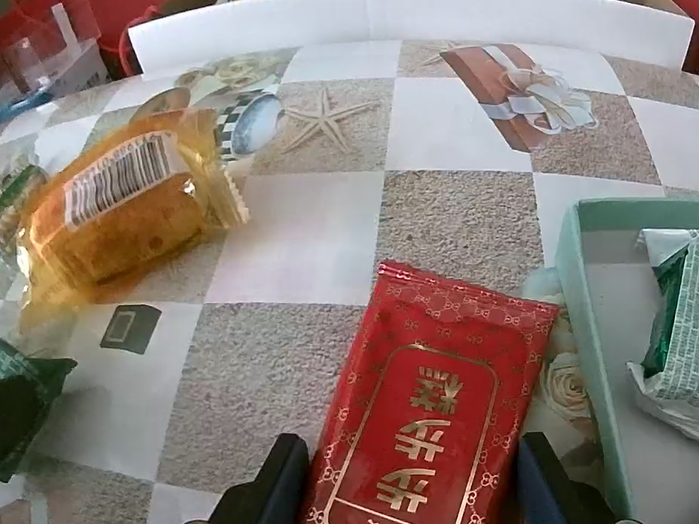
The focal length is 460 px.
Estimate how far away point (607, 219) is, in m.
0.139
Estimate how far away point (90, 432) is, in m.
0.130
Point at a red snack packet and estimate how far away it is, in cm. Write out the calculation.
Pixel: (429, 404)
Edges: (320, 446), (503, 496)
Size in pixels = √((503 − 320)² + (496 − 446)²) = 190 px
Actual size ≈ 4.9 cm
Depth = focal length × actual size / size in pixels = 460 × 4.9 / 190 = 11.9 cm
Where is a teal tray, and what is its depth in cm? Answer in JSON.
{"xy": [596, 248], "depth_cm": 14.8}
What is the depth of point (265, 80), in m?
0.220
